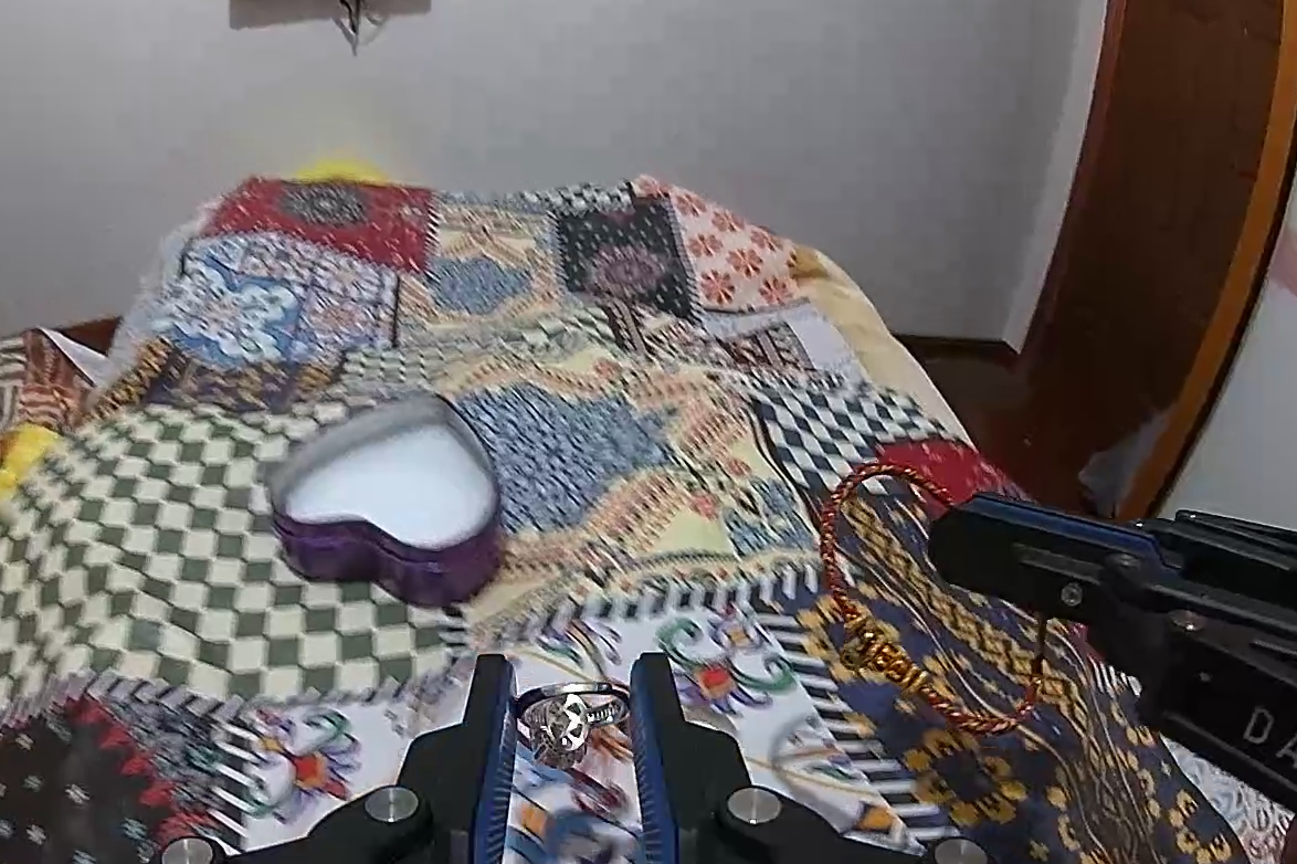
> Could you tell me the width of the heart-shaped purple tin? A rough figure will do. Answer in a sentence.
My estimate is 9 centimetres.
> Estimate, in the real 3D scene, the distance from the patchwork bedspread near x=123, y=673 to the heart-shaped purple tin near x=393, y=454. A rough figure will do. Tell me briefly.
Estimated: 15 centimetres.
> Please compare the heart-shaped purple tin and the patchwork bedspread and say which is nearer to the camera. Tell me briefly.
Should be the patchwork bedspread.
